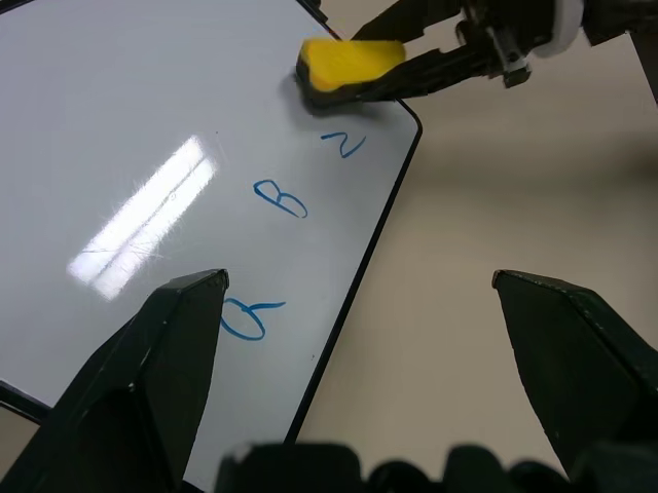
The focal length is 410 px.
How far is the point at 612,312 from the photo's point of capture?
0.07 meters

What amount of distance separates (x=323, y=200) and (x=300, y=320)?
0.230 feet

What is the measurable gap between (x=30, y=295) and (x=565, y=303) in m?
0.15

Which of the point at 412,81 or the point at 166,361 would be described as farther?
the point at 412,81

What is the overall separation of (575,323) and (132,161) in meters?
0.17

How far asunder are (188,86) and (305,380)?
0.511 feet

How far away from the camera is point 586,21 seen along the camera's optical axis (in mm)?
198

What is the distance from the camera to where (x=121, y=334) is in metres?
0.07

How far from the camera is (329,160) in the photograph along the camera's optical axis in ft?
0.77

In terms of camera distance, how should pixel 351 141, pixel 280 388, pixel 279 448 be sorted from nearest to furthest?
pixel 279 448
pixel 280 388
pixel 351 141

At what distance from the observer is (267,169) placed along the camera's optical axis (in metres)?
0.21

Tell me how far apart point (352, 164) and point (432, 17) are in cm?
9.3

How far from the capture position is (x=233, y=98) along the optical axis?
8.51 inches

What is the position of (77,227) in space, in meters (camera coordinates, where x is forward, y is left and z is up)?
(0.149, 0.093, 0.008)

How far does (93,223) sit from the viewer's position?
0.15m

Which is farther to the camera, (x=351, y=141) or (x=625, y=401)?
(x=351, y=141)

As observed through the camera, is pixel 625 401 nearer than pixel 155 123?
Yes

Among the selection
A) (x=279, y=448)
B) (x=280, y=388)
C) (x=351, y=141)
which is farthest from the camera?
(x=351, y=141)

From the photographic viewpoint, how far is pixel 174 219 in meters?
0.17

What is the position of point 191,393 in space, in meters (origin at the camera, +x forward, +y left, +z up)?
(0.077, 0.026, -0.028)

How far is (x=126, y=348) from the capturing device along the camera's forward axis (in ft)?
0.21

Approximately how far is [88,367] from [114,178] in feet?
0.40

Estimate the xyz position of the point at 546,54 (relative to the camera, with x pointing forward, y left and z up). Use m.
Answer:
(0.200, -0.109, 0.097)
